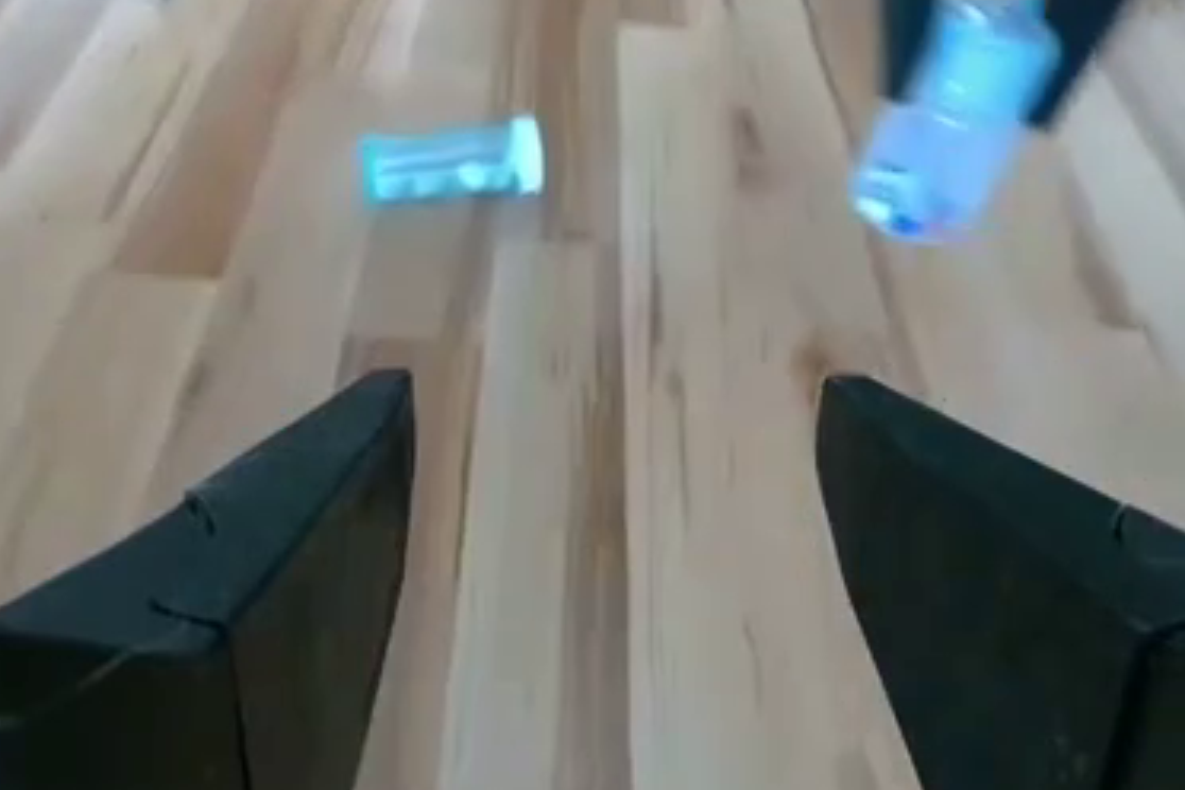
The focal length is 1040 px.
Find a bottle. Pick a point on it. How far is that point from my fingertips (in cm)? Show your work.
Where the fingertips would meet: at (637, 424), depth ≈ 11.0 cm
Bottle: at (941, 144), depth ≈ 27.8 cm
Forward = object depth - fingertip depth = 27.8 - 11.0 = 16.8 cm
Right of the fingertips ≈ 9.8 cm
Down from the fingertips ≈ -4.6 cm
Distance = √(forward² + right² + down²) = √(16.8² + 9.8² + (-4.6)²) = 20.0 cm
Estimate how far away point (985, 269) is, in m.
0.367
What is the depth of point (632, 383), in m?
0.319
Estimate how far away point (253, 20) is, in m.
0.448
